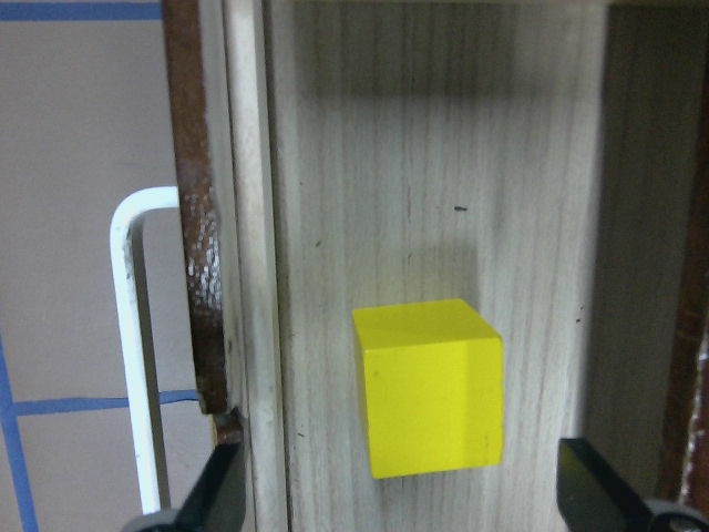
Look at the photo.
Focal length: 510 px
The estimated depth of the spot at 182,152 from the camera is 135 millimetres.
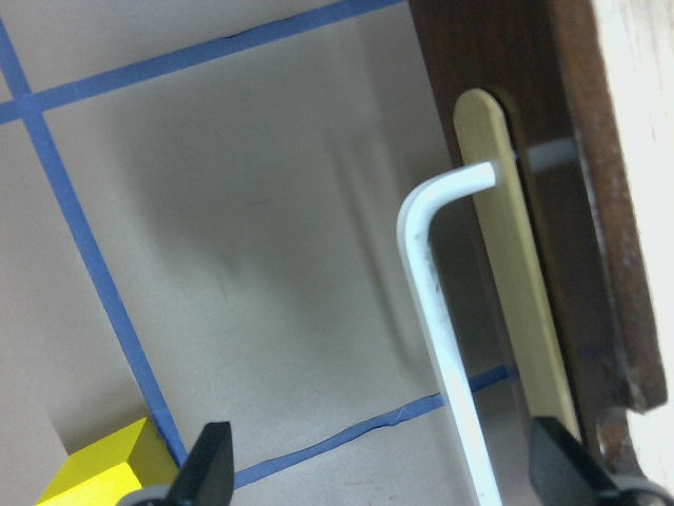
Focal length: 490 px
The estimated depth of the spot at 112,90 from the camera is 260 millimetres.
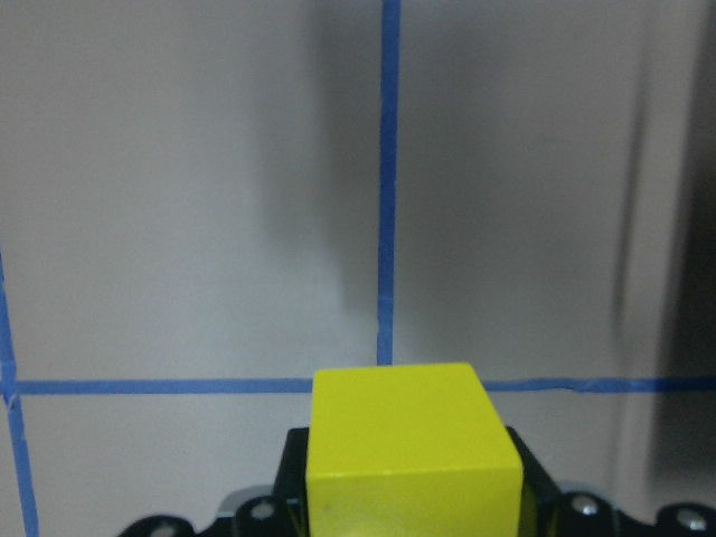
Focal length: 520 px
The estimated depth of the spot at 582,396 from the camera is 338 millimetres.
